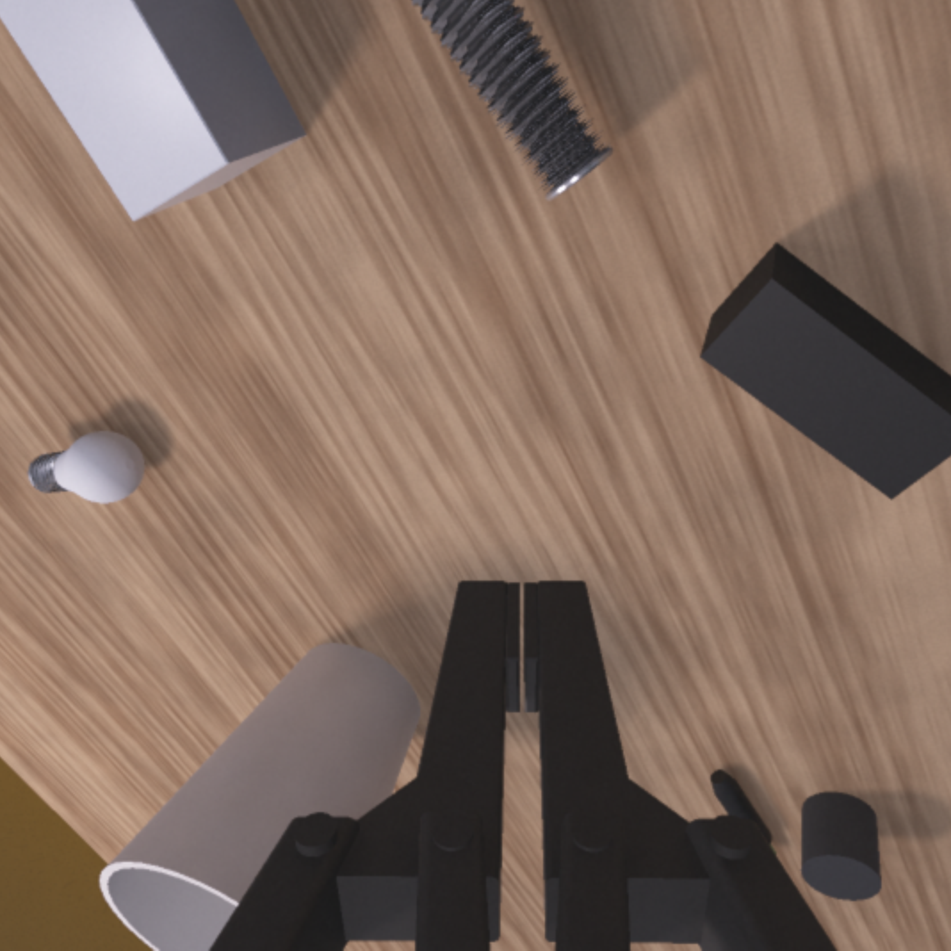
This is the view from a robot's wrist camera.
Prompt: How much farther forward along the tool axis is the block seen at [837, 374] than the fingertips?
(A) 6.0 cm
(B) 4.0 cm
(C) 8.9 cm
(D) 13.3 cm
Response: A

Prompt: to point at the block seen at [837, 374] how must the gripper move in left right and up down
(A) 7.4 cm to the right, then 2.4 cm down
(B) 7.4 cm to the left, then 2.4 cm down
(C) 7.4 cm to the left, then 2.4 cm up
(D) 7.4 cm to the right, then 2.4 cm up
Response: D

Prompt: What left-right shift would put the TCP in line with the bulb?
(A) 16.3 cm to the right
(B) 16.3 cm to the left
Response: B

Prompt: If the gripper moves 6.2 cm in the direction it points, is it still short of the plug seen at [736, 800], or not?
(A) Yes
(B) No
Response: A

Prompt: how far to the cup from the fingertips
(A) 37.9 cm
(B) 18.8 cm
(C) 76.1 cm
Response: B

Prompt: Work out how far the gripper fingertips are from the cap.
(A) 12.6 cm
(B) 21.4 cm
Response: B

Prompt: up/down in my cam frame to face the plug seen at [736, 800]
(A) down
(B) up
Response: A

